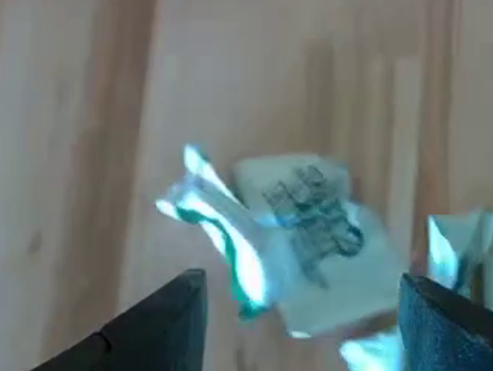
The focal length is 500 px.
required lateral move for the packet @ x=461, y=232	right
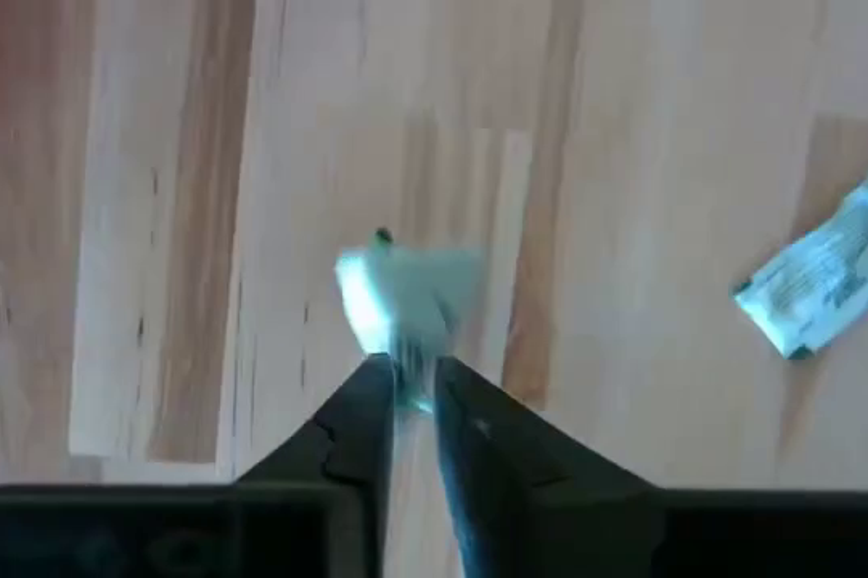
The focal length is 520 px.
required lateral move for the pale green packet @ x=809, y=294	right
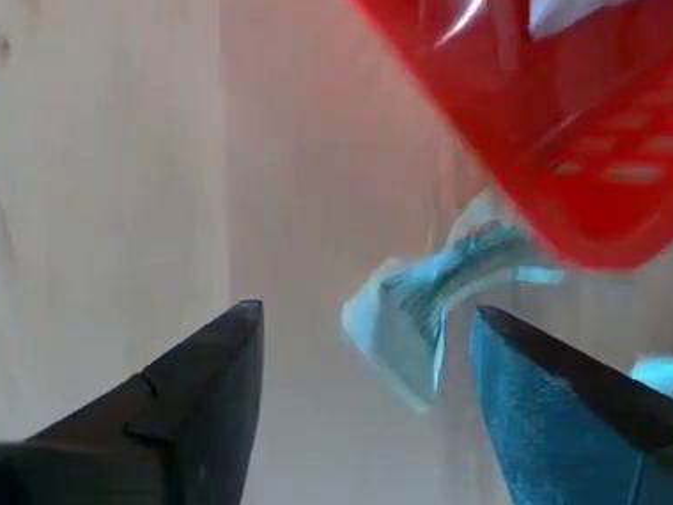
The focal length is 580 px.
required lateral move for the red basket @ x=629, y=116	right
